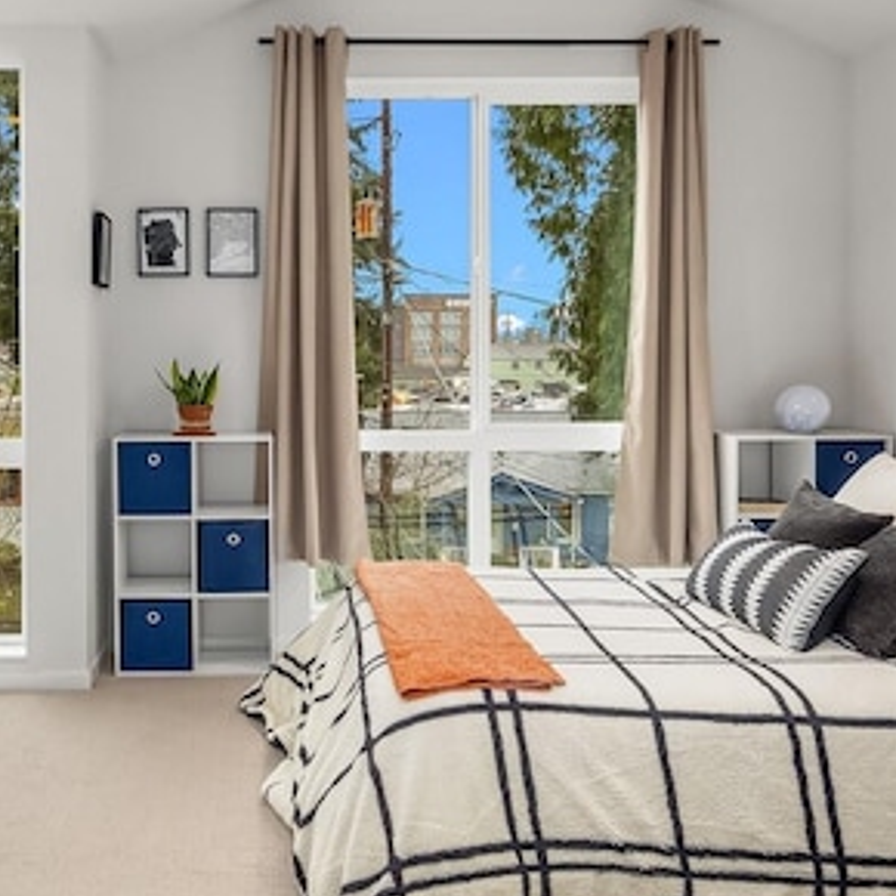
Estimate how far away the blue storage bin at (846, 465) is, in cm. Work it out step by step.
Opposite edges: (814, 449), (886, 449)
Actual span ≈ 27.0 cm
Span in the image = 886 − 814 = 72 px
Focal length ≈ 1100 px
Depth = focal length × actual span ÷ span in the image = 1100 × 27.0 ÷ 72 = 412.5 cm
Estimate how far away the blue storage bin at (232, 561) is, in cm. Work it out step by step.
Opposite edges: (233, 519), (233, 594)
Actual span ≈ 28.1 cm
Span in the image = 594 − 519 = 75 px
Depth = focal length × actual span ÷ span in the image = 1100 × 28.1 ÷ 75 = 412.1 cm
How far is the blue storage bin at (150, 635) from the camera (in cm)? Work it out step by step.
Opposite edges: (118, 635), (193, 635)
Actual span ≈ 28.1 cm
Span in the image = 193 − 118 = 75 px
Depth = focal length × actual span ÷ span in the image = 1100 × 28.1 ÷ 75 = 412.1 cm
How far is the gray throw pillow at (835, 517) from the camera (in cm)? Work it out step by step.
Opposite edges: (790, 496), (880, 533)
Actual span ≈ 27.3 cm
Span in the image = √((880 − 790)² + (533 − 496)²) = 97 px
Depth = focal length × actual span ÷ span in the image = 1100 × 27.3 ÷ 97 = 309.6 cm
